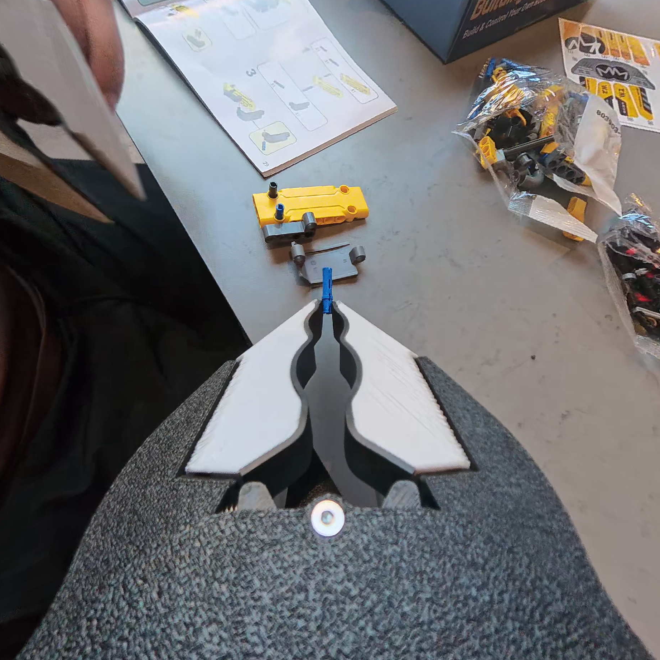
* **the surface at (167, 455) depth value (cm):** 7
* **camera-to-surface at (586, 304) distance (cm):** 20
* **the surface at (31, 379) camera range (cm):** 21
* **the surface at (208, 244) depth value (cm):** 18
